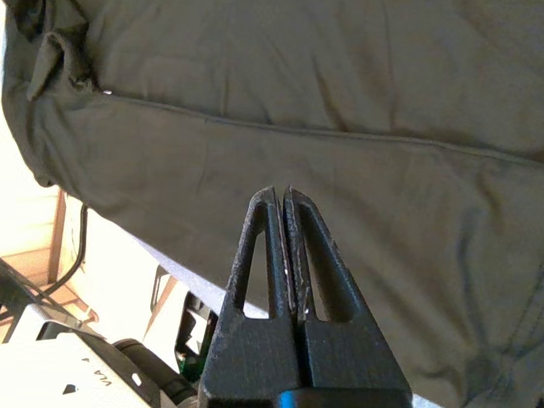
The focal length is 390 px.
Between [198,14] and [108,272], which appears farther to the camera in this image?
[108,272]

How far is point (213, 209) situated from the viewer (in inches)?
13.65

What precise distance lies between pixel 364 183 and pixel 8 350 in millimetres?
435

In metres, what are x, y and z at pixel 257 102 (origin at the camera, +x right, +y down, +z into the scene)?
(-0.012, -0.081, 0.313)

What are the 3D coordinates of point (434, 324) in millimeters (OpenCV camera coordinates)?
(102, 75, 251)

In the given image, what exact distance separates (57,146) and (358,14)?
38.6cm

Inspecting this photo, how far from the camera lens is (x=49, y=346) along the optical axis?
480mm

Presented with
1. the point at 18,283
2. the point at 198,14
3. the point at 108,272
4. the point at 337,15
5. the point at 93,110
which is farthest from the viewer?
the point at 108,272

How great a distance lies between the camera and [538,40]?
216 millimetres

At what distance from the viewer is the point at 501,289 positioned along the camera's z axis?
225mm

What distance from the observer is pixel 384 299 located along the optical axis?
0.268 m

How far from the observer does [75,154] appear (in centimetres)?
45.4

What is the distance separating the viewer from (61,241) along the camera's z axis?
1.429 metres

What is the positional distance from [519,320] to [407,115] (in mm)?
132

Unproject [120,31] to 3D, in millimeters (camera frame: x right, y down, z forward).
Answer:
(-154, -177, 392)

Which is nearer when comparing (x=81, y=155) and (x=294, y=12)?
(x=294, y=12)

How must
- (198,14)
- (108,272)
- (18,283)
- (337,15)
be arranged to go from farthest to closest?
(108,272) → (18,283) → (198,14) → (337,15)

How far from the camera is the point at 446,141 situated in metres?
0.245

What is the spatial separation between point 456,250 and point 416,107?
0.091 metres

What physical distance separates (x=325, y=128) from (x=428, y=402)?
0.664 feet

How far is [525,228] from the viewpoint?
219 mm

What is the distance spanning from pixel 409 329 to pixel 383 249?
2.13 inches

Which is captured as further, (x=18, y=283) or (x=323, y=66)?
(x=18, y=283)
